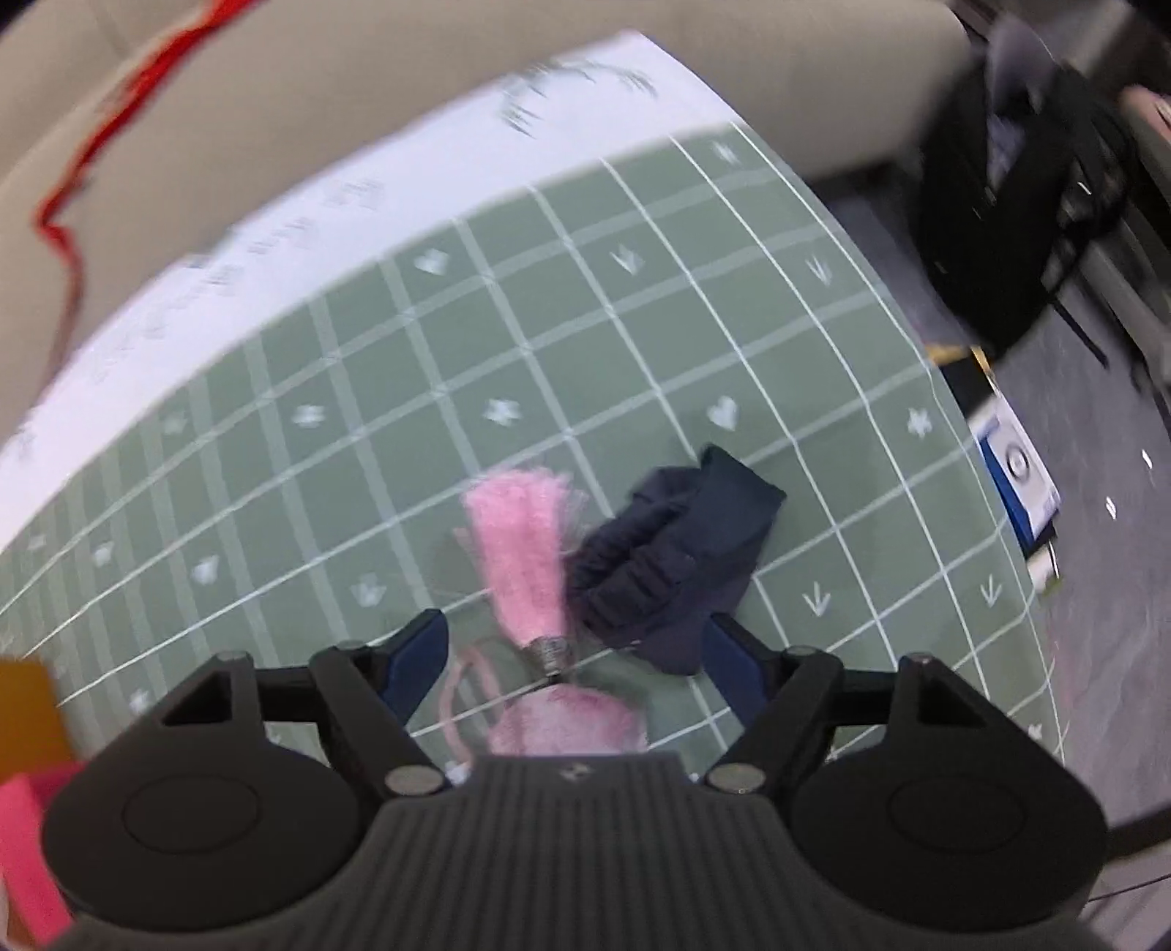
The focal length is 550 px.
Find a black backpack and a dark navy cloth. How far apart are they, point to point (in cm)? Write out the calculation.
Black backpack: pixel (997, 249), depth ≈ 49.6 cm
Dark navy cloth: pixel (677, 556), depth ≈ 20.5 cm
Difference in the image plane ≈ 60.4 cm
Depth difference = 49.6 − 20.5 = 29.1 cm
Straight-line distance = √(difference in the image plane² + depth difference²) = √(60.4² + 29.1²) = 67.0 cm
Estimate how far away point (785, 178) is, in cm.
27.4
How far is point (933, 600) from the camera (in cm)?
22.9
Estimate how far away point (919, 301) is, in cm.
67.3
